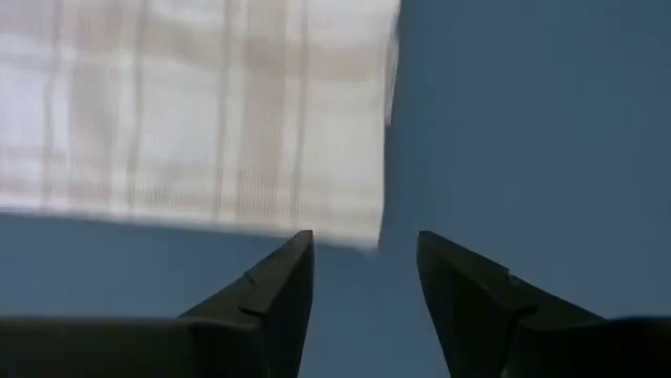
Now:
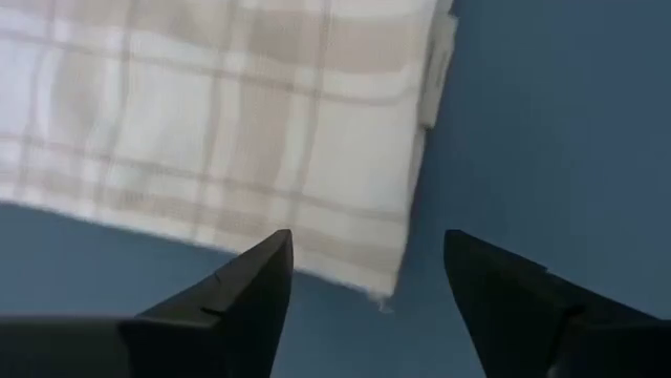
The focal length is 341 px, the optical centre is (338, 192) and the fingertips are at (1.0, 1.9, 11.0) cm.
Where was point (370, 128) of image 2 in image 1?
[348, 126]
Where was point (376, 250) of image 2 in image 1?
[361, 216]
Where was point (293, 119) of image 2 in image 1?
[286, 123]
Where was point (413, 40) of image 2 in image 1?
[375, 57]
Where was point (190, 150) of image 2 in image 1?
[205, 155]
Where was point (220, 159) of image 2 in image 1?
[231, 160]
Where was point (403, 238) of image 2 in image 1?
[379, 203]
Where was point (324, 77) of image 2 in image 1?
[308, 90]
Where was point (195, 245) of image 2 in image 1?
[216, 229]
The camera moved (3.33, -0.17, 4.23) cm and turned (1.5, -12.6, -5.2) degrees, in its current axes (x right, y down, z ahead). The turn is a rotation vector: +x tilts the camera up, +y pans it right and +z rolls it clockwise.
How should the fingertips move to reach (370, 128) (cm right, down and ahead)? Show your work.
Same point in image 1: (348, 126)
Lens distortion: small
Without the rotation = (348, 126) rotated by (-1.5, 12.6, 5.2) degrees = (430, 138)
Parallax in x = 430 - 370 = 60 px
Pixels from centre = 430 - 338 = 92 px
Depth = (focal length * move right - pixels from centre * move ahead) / parallax = (341 * 3.33 - 92 * 4.23) / 60 = (1135.53 - 389.16) / 60 = 746.37 / 60 = 12.4 cm
Right of the camera = (x - centre x) * depth / focal length = (370 - 338) * 12.4 / 341 = 1.2 cm
Down from the camera = (y - centre y) * depth / focal length = (128 - 192) * 12.4 / 341 = -2.3 cm
Offset = (right, down, depth) - fingertips = (1.2, -2.3, 12.4) - (1.0, 1.9, 11.0) = (0.2, -4.2, 1.4) cm
Between the fingers? no
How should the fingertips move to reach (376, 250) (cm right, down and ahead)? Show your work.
Same point in image 1: (361, 216)
Lens distortion: small
Without the rotation = (361, 216) rotated by (-1.5, 12.6, 5.2) degrees = (436, 232)
Parallax in x = 436 - 376 = 60 px
Pixels from centre = 436 - 338 = 98 px
Depth = (focal length * move right - pixels from centre * move ahead) / parallax = (341 * 3.33 - 98 * 4.23) / 60 = (1135.53 - 414.54) / 60 = 720.99 / 60 = 12.0 cm
Right of the camera = (x - centre x) * depth / focal length = (376 - 338) * 12.0 / 341 = 1.3 cm
Down from the camera = (y - centre y) * depth / focal length = (250 - 192) * 12.0 / 341 = 2.0 cm
Offset = (right, down, depth) - fingertips = (1.3, 2.0, 12.0) - (1.0, 1.9, 11.0) = (0.3, 0.1, 1.0) cm
Between the fingers? maybe
